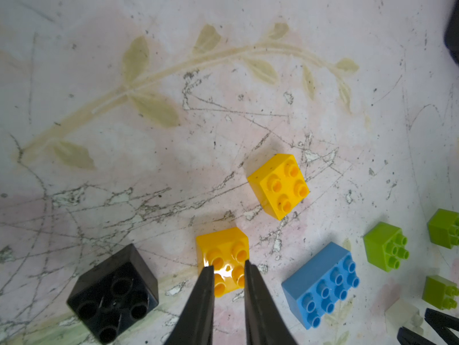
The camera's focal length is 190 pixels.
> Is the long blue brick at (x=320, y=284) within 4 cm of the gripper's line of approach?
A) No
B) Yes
A) No
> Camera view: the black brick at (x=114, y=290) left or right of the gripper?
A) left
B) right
A) left
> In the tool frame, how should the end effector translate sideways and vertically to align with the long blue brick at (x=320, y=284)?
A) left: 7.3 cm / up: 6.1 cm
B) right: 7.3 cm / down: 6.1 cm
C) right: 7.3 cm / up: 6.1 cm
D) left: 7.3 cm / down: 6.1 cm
B) right: 7.3 cm / down: 6.1 cm
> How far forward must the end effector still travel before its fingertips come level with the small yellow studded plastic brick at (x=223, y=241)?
2.7 cm
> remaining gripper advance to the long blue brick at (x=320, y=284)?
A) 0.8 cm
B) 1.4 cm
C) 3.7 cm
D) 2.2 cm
C) 3.7 cm
